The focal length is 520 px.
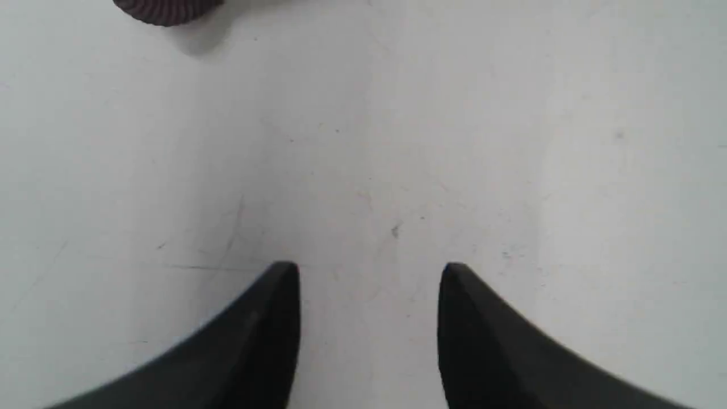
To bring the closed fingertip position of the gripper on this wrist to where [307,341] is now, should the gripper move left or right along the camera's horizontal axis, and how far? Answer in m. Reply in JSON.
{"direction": "left", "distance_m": 0.029}

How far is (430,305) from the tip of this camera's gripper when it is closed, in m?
0.116

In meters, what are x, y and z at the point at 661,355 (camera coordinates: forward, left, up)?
(0.214, -0.120, -0.075)

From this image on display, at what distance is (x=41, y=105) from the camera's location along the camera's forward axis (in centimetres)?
25.9

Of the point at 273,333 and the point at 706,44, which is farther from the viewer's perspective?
the point at 706,44

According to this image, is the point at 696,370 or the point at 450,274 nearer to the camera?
the point at 450,274

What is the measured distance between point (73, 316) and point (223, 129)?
0.123m

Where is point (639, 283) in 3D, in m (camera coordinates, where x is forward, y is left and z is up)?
(0.215, -0.111, -0.045)

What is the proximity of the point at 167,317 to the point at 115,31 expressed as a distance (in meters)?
0.140

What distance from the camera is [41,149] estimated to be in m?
0.260

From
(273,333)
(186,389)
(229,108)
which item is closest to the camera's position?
(186,389)

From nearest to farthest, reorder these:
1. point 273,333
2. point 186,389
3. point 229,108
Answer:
1. point 186,389
2. point 273,333
3. point 229,108

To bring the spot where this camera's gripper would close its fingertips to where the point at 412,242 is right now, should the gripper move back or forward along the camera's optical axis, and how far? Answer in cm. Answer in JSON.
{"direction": "forward", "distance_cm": 10.9}

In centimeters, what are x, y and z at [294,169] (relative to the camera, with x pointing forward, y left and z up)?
(23.8, 3.5, 0.2)

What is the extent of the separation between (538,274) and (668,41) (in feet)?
0.353

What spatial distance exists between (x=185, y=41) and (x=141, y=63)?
0.97 inches

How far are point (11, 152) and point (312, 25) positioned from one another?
168 millimetres

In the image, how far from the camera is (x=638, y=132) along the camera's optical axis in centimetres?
21.1

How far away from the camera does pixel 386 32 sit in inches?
8.92

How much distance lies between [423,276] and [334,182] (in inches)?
2.29

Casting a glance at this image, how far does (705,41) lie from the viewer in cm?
20.5

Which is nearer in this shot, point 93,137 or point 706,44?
point 706,44

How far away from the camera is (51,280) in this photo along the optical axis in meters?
0.262

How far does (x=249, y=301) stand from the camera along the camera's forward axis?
0.308 ft

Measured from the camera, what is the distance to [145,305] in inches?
9.99

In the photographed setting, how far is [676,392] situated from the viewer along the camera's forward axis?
0.699ft

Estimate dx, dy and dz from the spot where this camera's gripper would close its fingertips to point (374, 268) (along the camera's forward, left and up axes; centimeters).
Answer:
(11.3, -0.2, -1.4)
